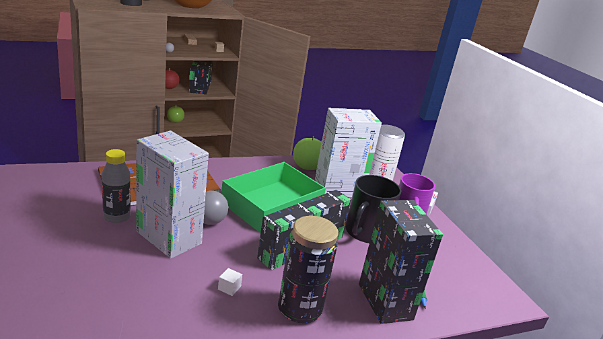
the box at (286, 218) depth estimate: 84.2 centimeters
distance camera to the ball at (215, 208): 90.8 centimeters
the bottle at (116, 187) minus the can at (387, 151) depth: -27.0 centimeters
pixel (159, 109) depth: 184.9 centimeters
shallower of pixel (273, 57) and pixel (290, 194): pixel (290, 194)
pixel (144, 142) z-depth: 80.3 centimeters
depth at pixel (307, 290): 72.4 centimeters
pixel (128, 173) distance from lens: 88.2 centimeters
